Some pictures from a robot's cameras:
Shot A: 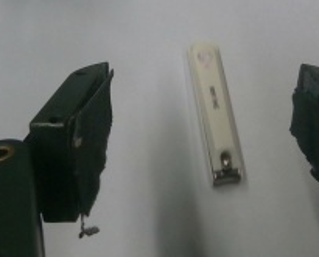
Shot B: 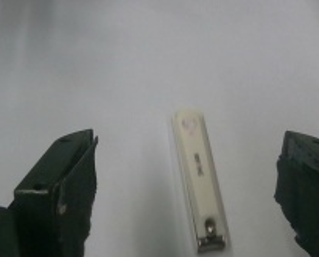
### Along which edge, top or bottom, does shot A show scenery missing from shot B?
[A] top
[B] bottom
B

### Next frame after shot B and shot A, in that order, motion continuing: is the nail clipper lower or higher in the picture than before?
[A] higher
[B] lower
A

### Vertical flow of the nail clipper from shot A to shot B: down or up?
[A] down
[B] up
A

